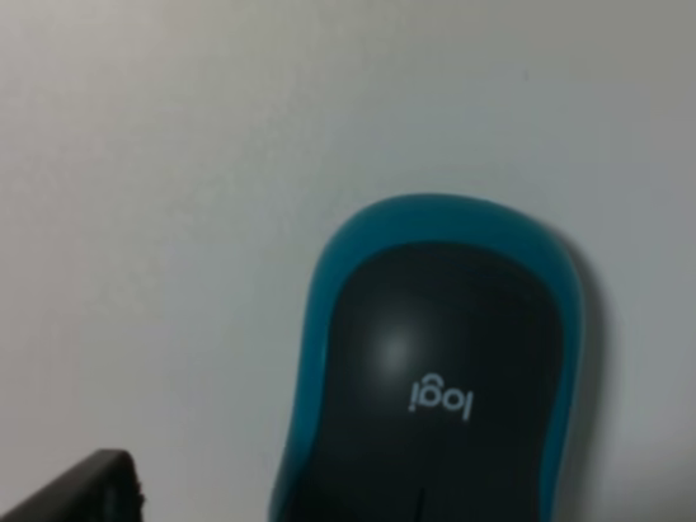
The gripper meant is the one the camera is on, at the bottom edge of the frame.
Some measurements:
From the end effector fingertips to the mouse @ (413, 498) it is 17 mm.
